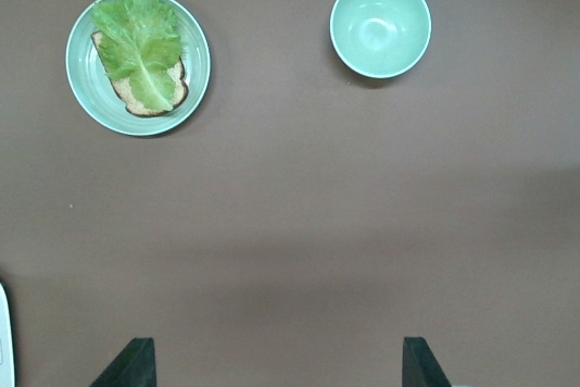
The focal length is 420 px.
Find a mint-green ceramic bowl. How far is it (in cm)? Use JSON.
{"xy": [381, 16], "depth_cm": 59.0}
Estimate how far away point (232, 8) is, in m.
0.597
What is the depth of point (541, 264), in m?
0.643
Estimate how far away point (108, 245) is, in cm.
62.6
